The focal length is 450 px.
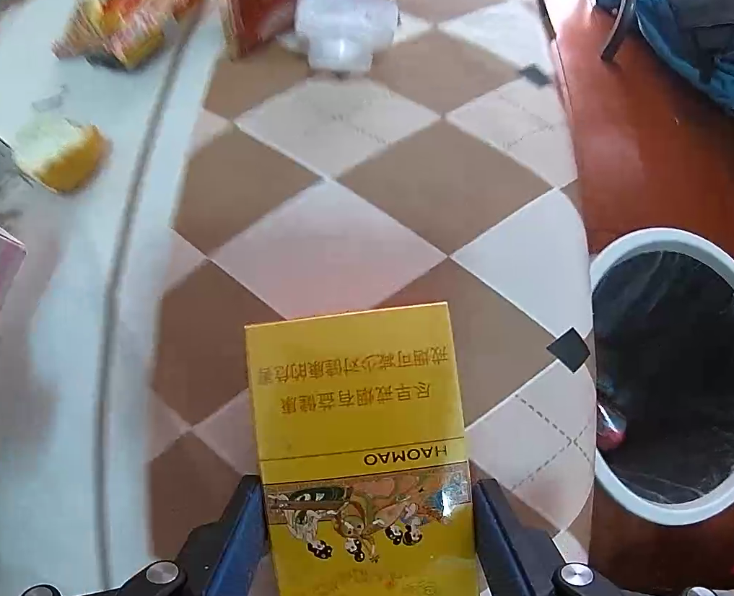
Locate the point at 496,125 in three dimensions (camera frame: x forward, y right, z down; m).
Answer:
(0.157, 0.049, -0.068)

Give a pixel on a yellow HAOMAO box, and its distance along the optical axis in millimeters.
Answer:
(365, 460), 105 millimeters

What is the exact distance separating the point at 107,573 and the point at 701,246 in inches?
18.35

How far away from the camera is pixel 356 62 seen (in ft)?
0.548

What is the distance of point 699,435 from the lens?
35.7cm

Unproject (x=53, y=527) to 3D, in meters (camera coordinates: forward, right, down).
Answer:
(0.122, -0.121, 0.081)

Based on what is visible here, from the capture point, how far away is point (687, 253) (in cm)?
33.0

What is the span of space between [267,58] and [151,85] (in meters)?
0.057

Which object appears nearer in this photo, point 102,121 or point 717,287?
point 102,121

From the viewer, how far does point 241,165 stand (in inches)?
6.20

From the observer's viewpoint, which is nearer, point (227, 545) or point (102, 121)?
point (227, 545)

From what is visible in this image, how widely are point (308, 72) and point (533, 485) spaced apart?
0.176 m

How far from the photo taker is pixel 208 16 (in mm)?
190

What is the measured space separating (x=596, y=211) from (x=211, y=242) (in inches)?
24.97

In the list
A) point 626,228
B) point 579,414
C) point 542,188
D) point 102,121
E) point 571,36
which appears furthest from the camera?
point 571,36

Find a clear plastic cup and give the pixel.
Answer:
[347,24]

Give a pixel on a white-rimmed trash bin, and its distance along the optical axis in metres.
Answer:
(686, 381), 0.403 metres

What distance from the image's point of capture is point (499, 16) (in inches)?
7.02

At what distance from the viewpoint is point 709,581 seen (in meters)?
0.443

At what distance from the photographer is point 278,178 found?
0.507 ft
